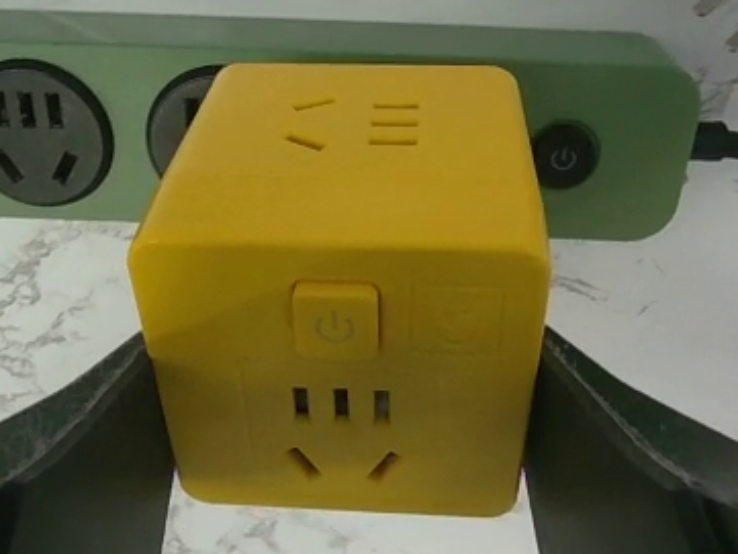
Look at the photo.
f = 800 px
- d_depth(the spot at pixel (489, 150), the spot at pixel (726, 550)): 6cm
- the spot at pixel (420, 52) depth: 18cm
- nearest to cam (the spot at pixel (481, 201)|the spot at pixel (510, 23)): The spot at pixel (481, 201)
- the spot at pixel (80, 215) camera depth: 20cm
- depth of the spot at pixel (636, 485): 9cm
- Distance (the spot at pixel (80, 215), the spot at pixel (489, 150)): 12cm
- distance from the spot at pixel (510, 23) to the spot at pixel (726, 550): 16cm
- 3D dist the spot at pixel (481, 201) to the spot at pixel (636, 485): 4cm
